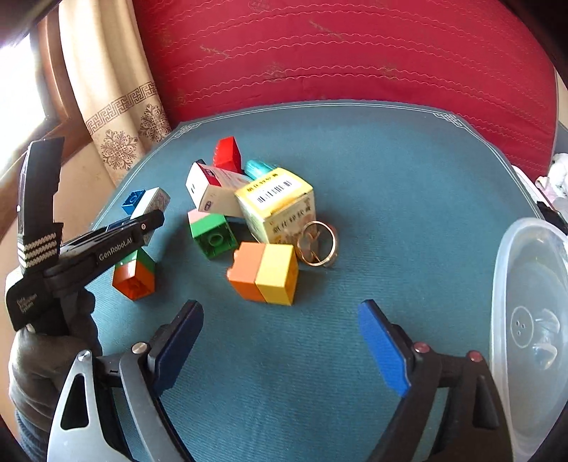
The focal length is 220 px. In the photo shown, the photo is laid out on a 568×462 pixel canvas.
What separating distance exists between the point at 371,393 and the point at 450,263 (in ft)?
0.399

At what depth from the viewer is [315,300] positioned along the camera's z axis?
0.151 metres

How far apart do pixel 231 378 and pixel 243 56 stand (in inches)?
26.51

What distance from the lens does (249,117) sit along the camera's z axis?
1.404 ft

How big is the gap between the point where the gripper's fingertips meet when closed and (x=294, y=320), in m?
0.025

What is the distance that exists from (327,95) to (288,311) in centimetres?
56.6

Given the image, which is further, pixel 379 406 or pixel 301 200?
pixel 301 200

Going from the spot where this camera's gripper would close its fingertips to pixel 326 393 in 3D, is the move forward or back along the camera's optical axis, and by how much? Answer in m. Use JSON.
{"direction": "back", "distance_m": 0.020}

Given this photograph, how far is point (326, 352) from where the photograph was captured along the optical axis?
12.7 centimetres

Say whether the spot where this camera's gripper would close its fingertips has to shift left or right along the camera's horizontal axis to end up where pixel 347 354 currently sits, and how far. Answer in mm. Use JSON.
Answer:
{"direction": "right", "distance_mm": 43}

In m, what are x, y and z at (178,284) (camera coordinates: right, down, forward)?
(-0.092, 0.037, 0.181)

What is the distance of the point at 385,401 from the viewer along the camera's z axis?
0.096 metres

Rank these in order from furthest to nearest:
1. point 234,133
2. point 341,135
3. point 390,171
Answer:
1. point 234,133
2. point 341,135
3. point 390,171

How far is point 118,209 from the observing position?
11.71 inches

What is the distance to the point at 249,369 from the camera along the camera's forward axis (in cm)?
12.7

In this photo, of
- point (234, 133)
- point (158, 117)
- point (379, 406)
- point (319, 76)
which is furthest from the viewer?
point (158, 117)

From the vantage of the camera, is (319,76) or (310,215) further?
(319,76)

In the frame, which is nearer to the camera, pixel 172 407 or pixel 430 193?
pixel 172 407

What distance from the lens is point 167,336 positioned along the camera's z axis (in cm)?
7.5

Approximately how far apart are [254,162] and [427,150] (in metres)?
0.250

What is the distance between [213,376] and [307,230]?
0.131 meters

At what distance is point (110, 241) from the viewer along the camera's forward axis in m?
0.123

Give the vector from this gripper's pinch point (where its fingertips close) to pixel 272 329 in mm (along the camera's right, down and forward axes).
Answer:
(-6, 23, 14)

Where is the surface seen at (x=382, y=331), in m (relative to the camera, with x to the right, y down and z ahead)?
(0.044, 0.037, 0.080)

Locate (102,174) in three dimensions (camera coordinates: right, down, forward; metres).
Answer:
(-0.552, -0.213, 0.487)

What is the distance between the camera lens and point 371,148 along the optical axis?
0.864 feet

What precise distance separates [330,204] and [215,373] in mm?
179
